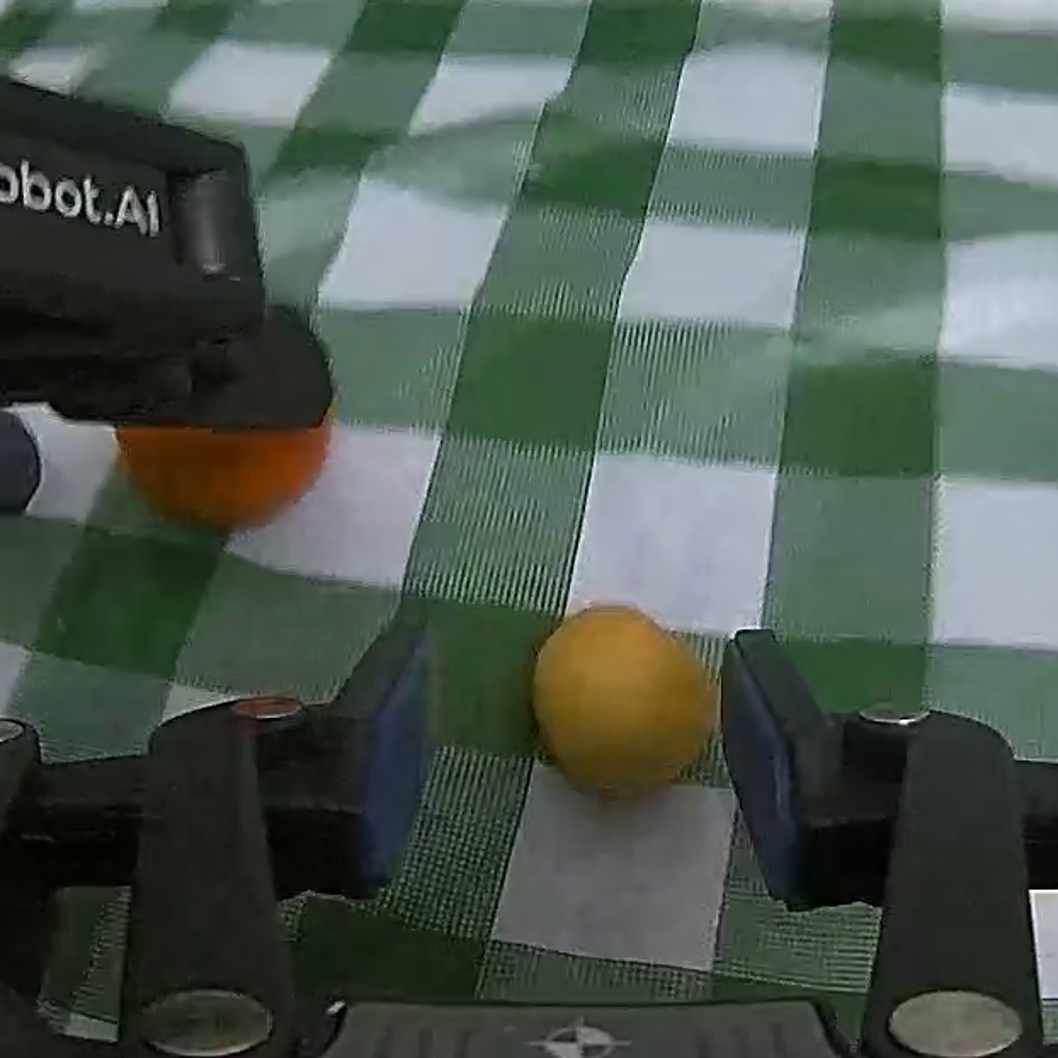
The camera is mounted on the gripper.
1. State which way the orange at x=220, y=478 must move sideways for it to be horizontally centred in the photo.
right
2. Someone wants to drag the orange at x=220, y=478 to the yellow fruit at x=626, y=708. Do they drag it right or left in the picture?
right
3. Fingers open to 16 mm. Is the yellow fruit at x=626, y=708 narrow enough for them?
No
4. Take the yellow fruit at x=626, y=708 as the reference point: in the frame, is the orange at x=220, y=478 up or down from it?
up
